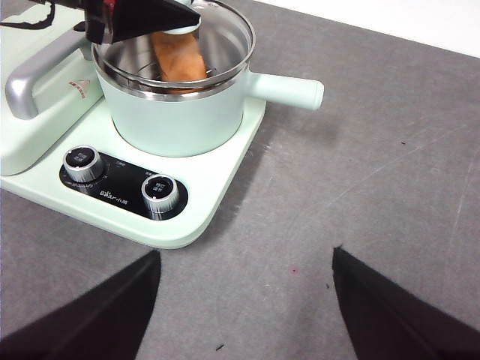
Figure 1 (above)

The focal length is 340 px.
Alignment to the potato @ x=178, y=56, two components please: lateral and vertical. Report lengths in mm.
The move is 67 millimeters left and 63 millimeters up.
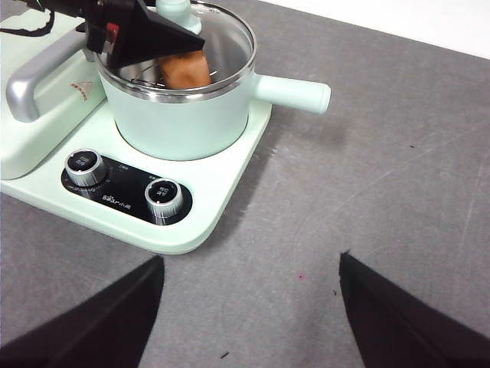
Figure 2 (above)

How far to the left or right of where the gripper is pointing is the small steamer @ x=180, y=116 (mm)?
65 millimeters left, approximately.
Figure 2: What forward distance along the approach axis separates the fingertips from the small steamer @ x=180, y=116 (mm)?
210 millimeters or so.
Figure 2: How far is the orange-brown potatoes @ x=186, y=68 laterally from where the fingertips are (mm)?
Maybe 64 millimeters left.
